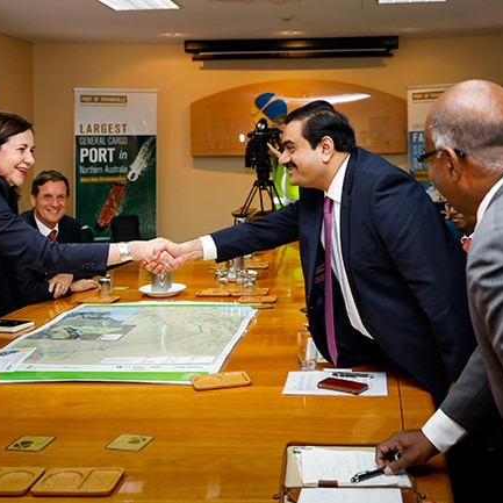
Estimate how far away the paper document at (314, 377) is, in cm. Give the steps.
Endpoints: (285, 381), (387, 382)
Real size ≈ 26.5 cm
Size in the image = √((387 − 285)² + (382 − 381)²) = 102 px
Focal length ≈ 760 px
Depth = focal length × real size / size in the image = 760 × 26.5 / 102 = 197.5 cm
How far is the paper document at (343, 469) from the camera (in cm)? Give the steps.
Endpoints: (297, 473), (406, 474)
Real size ≈ 20.2 cm
Size in the image = √((406 − 297)² + (474 − 473)²) = 109 px
Depth = focal length × real size / size in the image = 760 × 20.2 / 109 = 140.8 cm
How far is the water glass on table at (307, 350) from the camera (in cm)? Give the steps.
Endpoints: (304, 325), (306, 370)
Real size ≈ 13.0 cm
Size in the image = √((306 − 304)² + (370 − 325)²) = 45 px
Depth = focal length × real size / size in the image = 760 × 13.0 / 45 = 219.6 cm
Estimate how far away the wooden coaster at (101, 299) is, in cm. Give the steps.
Endpoints: (76, 301), (119, 299)
Real size ≈ 18.9 cm
Size in the image = √((119 − 76)² + (301 − 299)²) = 43 px
Depth = focal length × real size / size in the image = 760 × 18.9 / 43 = 334.0 cm
